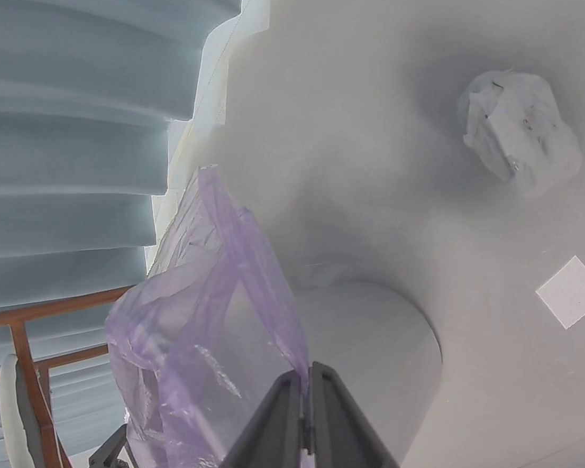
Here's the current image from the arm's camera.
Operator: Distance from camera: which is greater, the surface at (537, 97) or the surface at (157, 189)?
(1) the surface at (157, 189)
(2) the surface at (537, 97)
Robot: (1)
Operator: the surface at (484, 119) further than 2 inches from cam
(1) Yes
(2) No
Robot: (1)
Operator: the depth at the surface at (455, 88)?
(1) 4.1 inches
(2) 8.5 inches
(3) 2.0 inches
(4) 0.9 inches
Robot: (2)
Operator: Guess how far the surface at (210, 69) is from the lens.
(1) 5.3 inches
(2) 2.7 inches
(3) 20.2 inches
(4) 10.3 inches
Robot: (3)
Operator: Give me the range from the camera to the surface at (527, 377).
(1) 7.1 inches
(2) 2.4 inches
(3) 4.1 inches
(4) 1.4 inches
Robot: (1)
